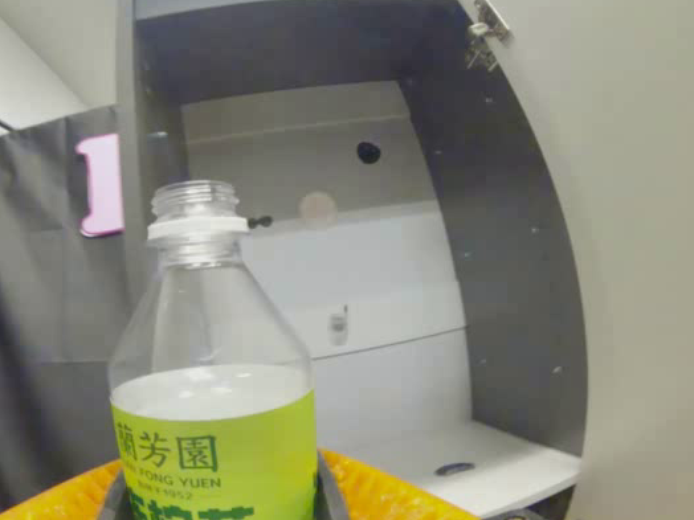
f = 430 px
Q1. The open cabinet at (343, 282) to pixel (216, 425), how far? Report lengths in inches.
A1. About 20.0 in

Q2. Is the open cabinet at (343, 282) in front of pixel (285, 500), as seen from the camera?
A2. No

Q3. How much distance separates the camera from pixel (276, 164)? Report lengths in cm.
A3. About 61.8 cm

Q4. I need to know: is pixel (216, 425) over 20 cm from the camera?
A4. No

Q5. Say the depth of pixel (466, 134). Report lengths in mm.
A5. About 527 mm

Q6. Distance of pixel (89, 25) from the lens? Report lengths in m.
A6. About 1.674 m

